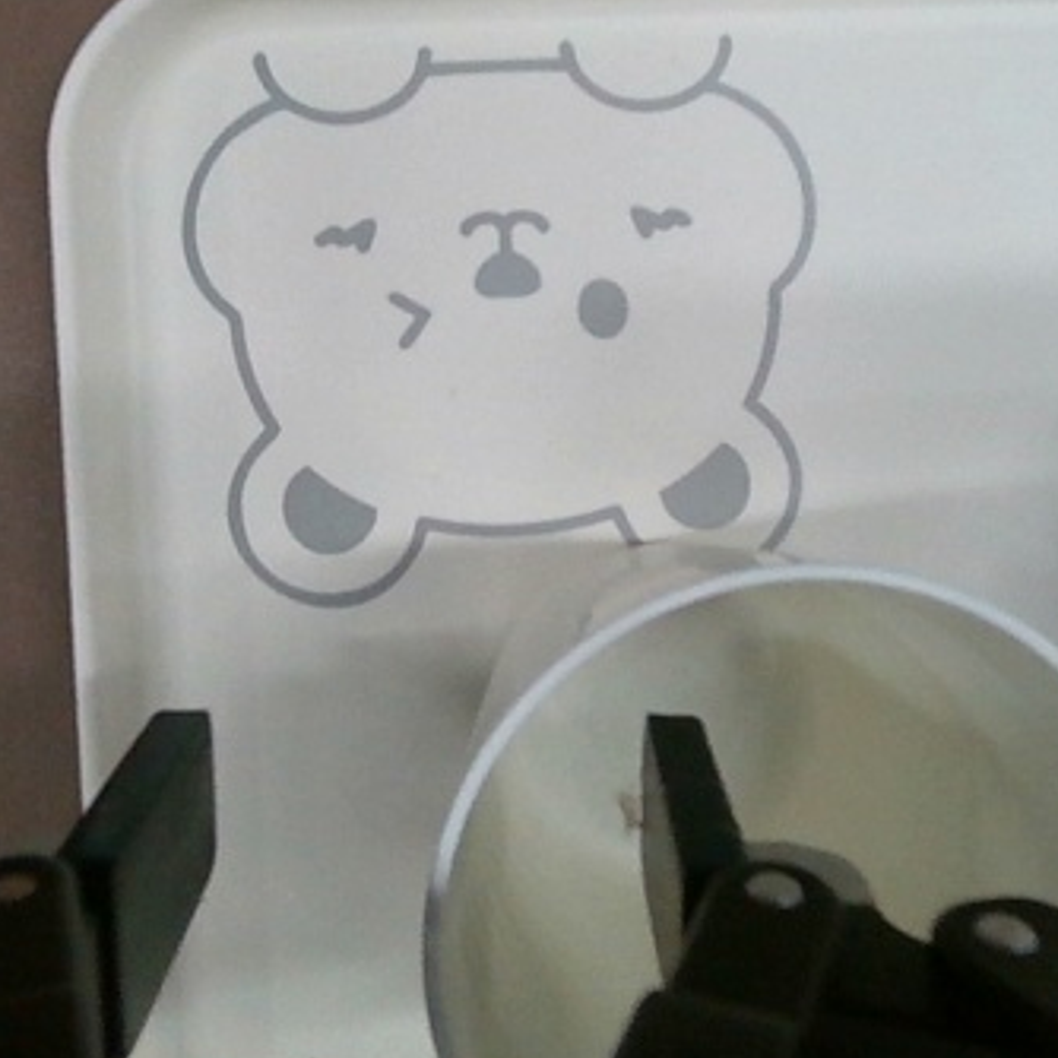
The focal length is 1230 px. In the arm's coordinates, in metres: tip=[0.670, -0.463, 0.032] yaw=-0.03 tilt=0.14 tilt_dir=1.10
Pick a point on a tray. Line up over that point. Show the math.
Tray: at (1031, 267)
Spot straight below the gripper: (424, 816)
Gap right in the image ≈ 0.103 m
Gap up in the image ≈ 0.076 m
Image right, in the arm's axes = (cos(yaw), sin(yaw)) = (cos(-0.03), sin(-0.03)) = (1.000, -0.030)
Image up, in the arm's axes = (-sin(yaw), cos(yaw)) = (0.030, 1.000)
Move = gap right × image right + gap up × image up = 0.103 × (1.000, -0.030) + 0.076 × (0.030, 1.000) = (0.105, 0.073) m
Goal = tip + move = (0.670, -0.463) + (0.105, 0.073) = (0.775, -0.390) m
Length of the move = √(0.105² + 0.073²) = 0.128 m
Lined up already (within 0.02 m)? 0.128 ≥ 0.02, so no
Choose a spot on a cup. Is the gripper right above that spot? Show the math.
Cup: at (904, 733)
Spot straight below the gripper: (424, 816)
Gap right in the image ≈ 0.070 m
Gap up in the image ≈ 0.005 m
Image right, in the arm's axes = (cos(yaw), sin(yaw)) = (cos(-0.03), sin(-0.03)) = (1.000, -0.030)
Image up, in the arm's axes = (-sin(yaw), cos(yaw)) = (0.030, 1.000)
Move = gap right × image right + gap up × image up = 0.070 × (1.000, -0.030) + 0.005 × (0.030, 1.000) = (0.070, 0.003) m
Goal = tip + move = (0.670, -0.463) + (0.070, 0.003) = (0.740, -0.460) m
Length of the move = √(0.070² + 0.003²) = 0.070 m
Lined up (within 0.02 m)? 0.070 ≥ 0.02, so no
